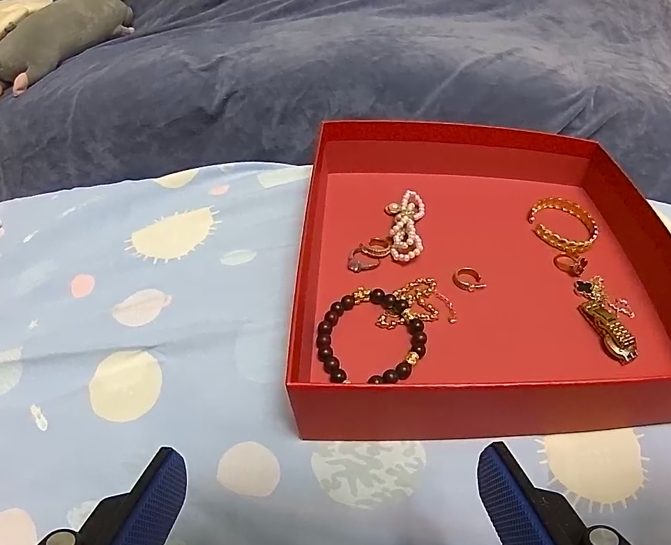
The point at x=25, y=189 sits 807 millimetres from the camera.
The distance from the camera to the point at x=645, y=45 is 814 millimetres.
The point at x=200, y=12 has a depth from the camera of 972 millimetres.
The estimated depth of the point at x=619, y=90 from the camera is 671 millimetres.
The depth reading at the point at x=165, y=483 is 84 millimetres.
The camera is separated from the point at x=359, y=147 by 342 millimetres.
